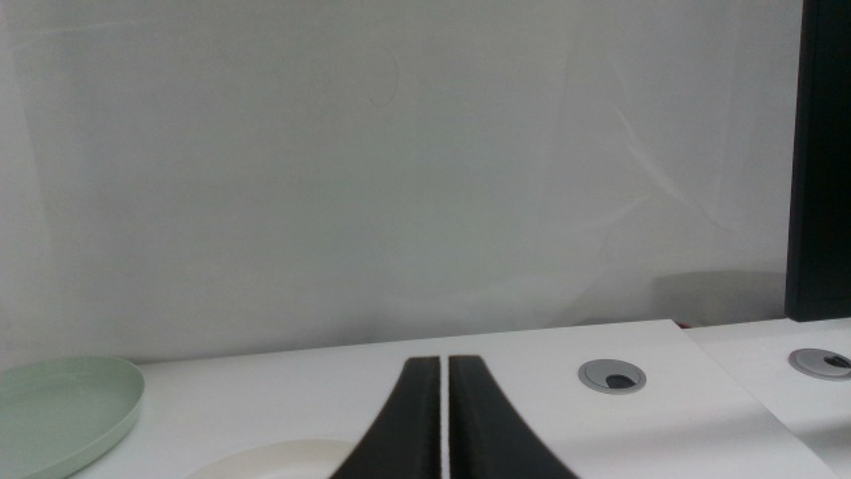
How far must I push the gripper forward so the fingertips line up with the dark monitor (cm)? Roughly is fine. around 30 centimetres
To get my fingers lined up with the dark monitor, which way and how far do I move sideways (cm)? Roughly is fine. right 26 centimetres
